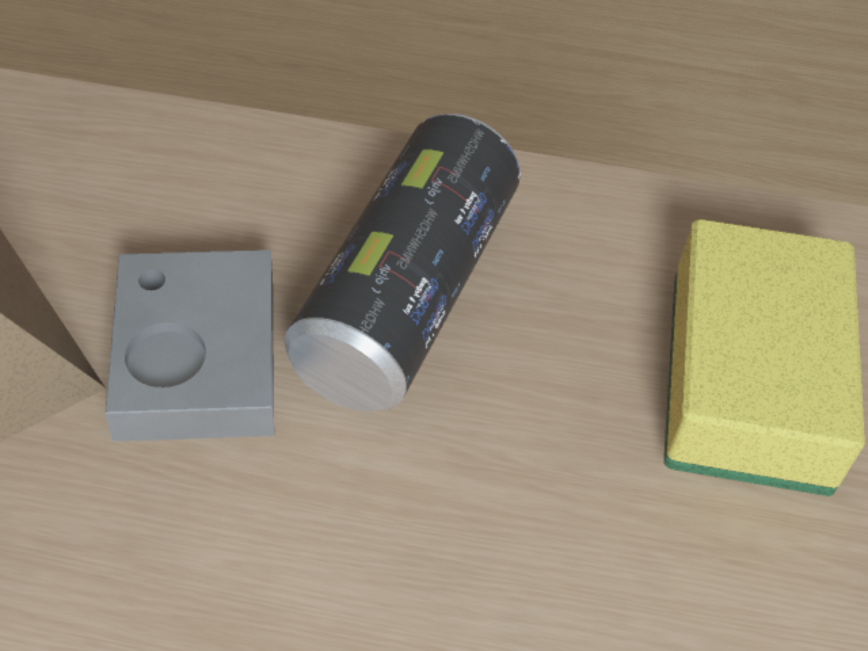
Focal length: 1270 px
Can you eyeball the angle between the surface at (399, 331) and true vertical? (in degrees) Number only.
47

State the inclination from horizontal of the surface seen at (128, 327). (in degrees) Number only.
0

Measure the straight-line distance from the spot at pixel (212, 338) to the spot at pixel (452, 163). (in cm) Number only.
12.4

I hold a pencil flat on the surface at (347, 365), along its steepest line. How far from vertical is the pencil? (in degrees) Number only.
0

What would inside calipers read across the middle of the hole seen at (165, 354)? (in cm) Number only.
3.2

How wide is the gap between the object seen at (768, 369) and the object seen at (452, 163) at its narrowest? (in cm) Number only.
7.7

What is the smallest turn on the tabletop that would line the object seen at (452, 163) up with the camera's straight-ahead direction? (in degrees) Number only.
19

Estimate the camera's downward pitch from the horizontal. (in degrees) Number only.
53

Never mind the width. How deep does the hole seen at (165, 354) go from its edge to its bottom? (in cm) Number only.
0.6

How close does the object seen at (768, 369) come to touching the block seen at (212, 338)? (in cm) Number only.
15.6

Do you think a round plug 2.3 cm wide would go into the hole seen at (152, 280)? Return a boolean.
False

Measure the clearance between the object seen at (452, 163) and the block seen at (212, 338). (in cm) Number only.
0.6

